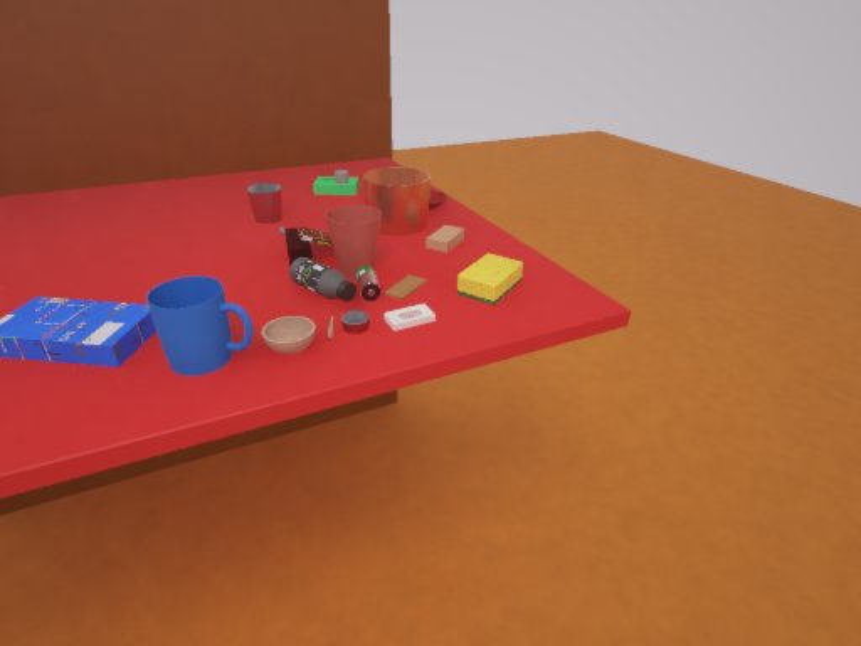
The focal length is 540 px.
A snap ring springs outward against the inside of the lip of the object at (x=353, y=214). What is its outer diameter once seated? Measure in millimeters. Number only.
87
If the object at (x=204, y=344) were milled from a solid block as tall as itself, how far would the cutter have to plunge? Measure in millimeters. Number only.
93
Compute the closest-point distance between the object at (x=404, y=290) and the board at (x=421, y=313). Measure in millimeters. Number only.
42
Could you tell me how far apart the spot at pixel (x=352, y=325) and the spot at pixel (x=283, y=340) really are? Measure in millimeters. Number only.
94
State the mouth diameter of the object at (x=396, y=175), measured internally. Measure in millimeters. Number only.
130
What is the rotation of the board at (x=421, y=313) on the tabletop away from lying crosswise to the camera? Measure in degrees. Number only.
27
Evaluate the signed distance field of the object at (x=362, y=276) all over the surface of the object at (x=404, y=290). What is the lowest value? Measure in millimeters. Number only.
10
